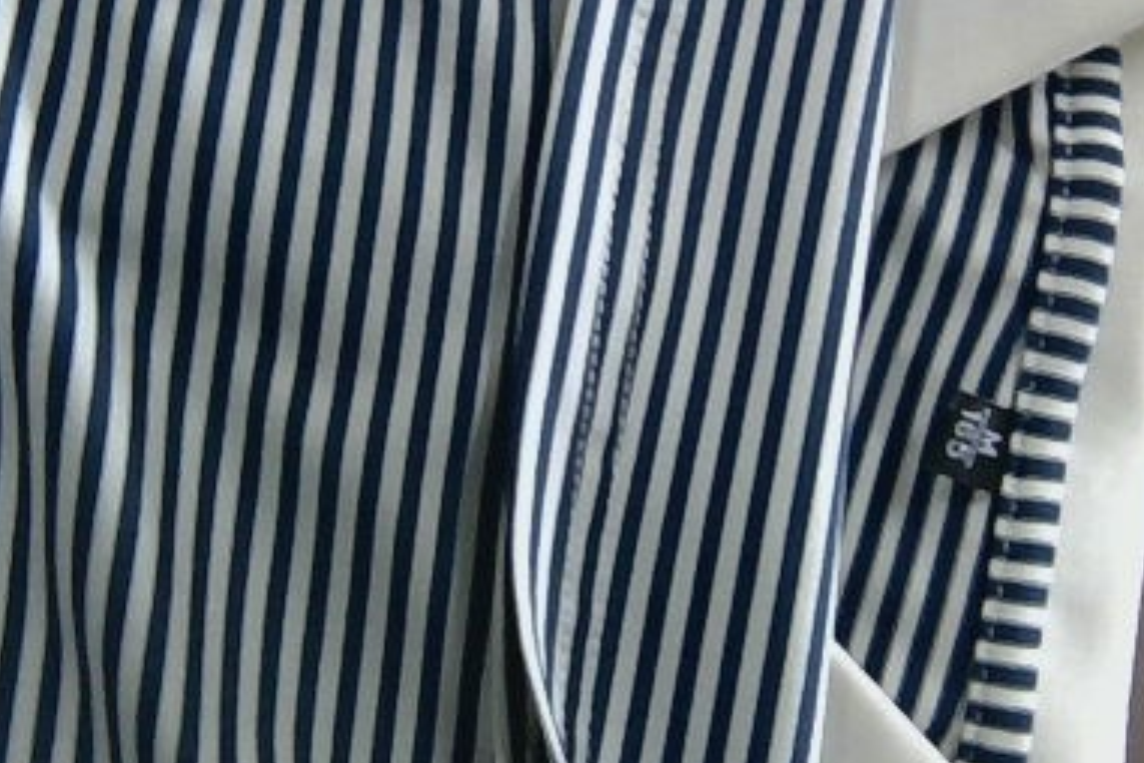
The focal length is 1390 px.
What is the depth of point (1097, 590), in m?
0.23
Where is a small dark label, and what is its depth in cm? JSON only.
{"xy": [971, 437], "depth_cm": 22.3}
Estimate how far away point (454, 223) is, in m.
0.21
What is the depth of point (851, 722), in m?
0.21
